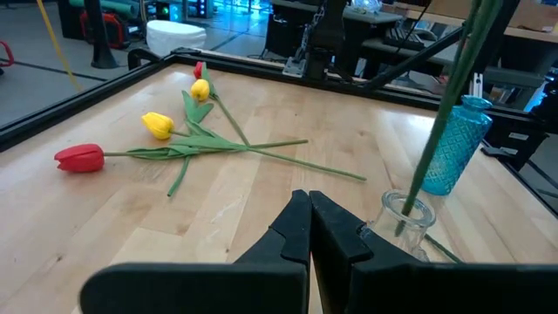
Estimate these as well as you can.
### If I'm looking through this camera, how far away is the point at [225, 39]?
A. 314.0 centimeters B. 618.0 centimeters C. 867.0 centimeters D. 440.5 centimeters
D.

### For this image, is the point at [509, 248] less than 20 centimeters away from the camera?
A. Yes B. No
B.

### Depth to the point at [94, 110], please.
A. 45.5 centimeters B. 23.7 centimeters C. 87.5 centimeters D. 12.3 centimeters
A.

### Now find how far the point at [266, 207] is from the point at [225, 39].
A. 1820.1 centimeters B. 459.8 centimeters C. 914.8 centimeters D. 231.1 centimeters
B.

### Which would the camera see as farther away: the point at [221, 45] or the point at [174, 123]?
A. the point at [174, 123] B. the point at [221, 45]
B.

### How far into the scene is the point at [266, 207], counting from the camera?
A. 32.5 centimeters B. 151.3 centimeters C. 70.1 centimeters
A.

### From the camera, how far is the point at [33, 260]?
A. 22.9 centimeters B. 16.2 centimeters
A.

